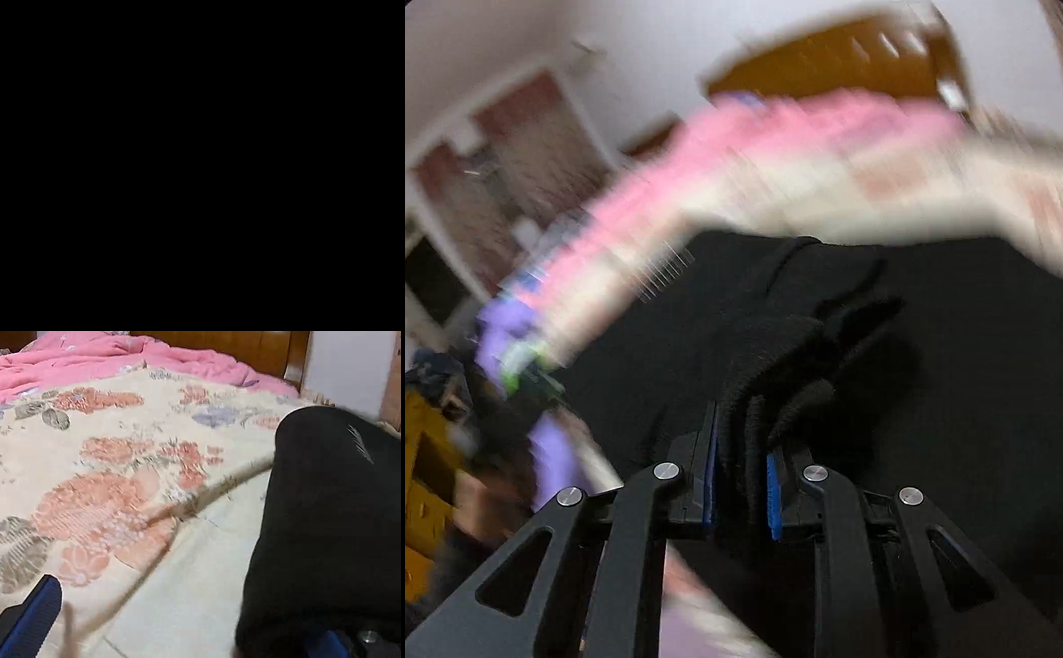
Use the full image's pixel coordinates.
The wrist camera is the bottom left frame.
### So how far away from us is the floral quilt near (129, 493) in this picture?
approximately 0.187m

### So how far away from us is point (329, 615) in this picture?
approximately 0.073m

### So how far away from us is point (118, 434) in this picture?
approximately 0.284m

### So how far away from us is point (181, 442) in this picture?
approximately 0.288m

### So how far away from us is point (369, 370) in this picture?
approximately 1.501m

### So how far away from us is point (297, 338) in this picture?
approximately 1.478m

